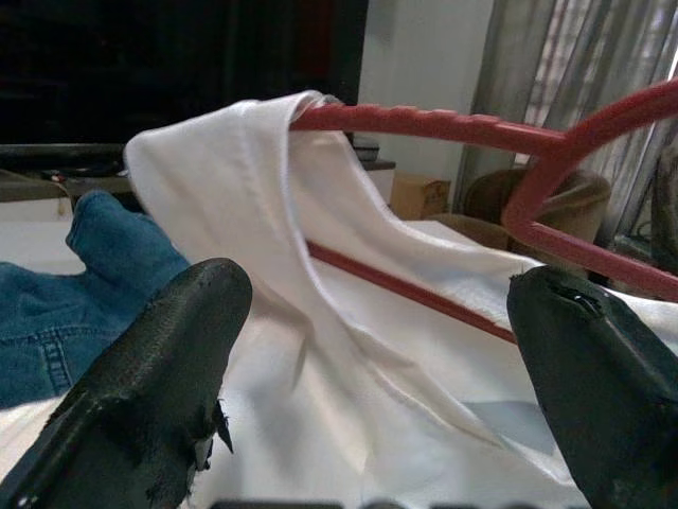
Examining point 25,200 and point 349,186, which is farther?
point 25,200

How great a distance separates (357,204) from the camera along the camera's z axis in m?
0.137

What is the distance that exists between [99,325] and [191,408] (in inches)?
11.25

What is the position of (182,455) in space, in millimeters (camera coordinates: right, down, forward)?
(-26, 33, 70)

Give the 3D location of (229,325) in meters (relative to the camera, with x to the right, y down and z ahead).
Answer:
(-0.023, 0.014, 0.088)

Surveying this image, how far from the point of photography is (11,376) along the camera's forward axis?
0.235 m

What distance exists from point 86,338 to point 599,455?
12.08 inches

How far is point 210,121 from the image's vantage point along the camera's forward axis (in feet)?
0.434

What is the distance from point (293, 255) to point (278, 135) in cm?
3.8

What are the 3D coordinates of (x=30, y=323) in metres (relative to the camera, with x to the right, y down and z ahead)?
(-0.210, 0.045, 0.286)

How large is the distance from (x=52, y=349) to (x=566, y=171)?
29.6 centimetres

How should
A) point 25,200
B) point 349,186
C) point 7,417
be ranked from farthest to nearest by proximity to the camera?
point 25,200
point 7,417
point 349,186

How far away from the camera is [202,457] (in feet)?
0.254

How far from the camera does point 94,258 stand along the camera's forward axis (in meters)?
0.360

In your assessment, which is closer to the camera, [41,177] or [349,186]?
[349,186]

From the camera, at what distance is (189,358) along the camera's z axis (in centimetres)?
7.0

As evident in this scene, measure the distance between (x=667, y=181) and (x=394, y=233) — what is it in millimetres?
1431

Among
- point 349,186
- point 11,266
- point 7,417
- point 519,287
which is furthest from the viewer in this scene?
point 11,266

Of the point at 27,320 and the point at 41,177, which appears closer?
the point at 27,320

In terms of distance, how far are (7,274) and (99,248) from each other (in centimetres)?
6.4

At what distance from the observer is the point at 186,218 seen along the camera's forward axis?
146 millimetres

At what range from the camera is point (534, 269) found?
0.088m

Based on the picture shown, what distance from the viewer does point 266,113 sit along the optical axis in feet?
0.403
